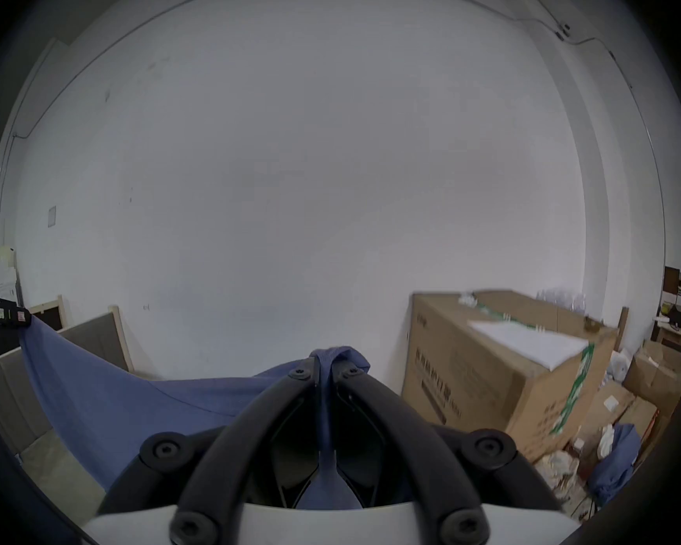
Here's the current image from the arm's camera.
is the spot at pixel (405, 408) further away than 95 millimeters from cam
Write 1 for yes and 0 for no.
0
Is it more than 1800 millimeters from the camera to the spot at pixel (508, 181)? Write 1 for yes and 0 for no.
0
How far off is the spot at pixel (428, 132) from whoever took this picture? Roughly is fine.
725 millimeters
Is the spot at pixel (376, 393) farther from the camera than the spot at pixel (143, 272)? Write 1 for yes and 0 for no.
0
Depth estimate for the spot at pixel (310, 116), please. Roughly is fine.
713 millimeters
